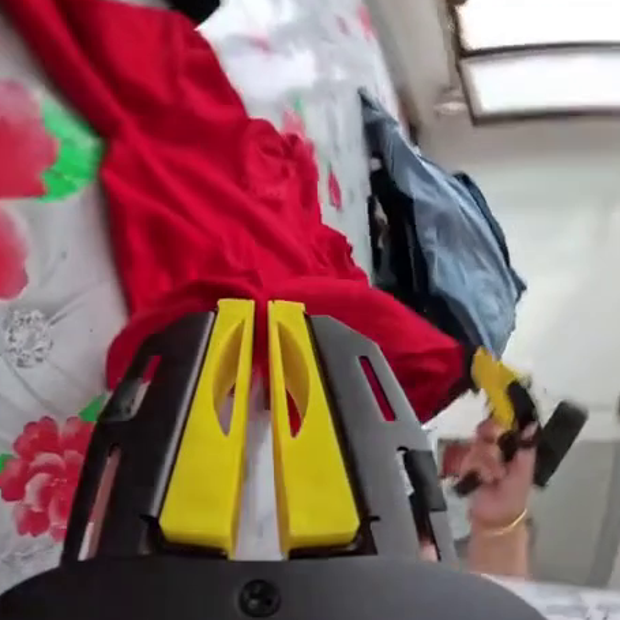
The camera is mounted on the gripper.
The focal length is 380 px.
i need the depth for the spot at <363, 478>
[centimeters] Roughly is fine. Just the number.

7

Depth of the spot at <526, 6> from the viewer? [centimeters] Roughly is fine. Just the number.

164

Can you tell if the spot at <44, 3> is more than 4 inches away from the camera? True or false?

true

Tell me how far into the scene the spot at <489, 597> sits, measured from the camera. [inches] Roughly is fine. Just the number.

2

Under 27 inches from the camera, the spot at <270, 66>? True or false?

true

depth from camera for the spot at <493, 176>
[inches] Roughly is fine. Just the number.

94

